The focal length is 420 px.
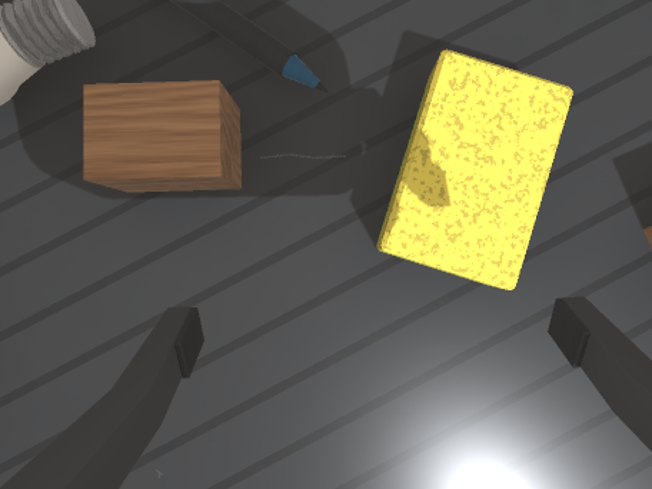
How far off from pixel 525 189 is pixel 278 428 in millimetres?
152

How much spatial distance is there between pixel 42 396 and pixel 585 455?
254mm

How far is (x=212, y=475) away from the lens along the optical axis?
0.199 m

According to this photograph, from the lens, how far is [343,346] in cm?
19.8

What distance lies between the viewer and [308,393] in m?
0.198

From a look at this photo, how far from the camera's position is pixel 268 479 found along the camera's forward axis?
0.650 feet

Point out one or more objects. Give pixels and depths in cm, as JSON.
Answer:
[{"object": "sponge", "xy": [475, 169], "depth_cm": 16.5}, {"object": "block", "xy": [162, 136], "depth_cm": 16.7}]

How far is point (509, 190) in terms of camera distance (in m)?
0.165

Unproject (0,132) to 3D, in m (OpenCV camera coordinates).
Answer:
(-0.156, -0.054, 0.205)

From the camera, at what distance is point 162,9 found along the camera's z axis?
0.203 m

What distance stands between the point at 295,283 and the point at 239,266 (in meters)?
0.028

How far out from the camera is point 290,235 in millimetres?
199

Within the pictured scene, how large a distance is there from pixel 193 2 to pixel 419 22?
0.106 m

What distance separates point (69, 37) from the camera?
0.178m

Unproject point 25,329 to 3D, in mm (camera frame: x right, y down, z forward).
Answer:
(-141, 40, 203)
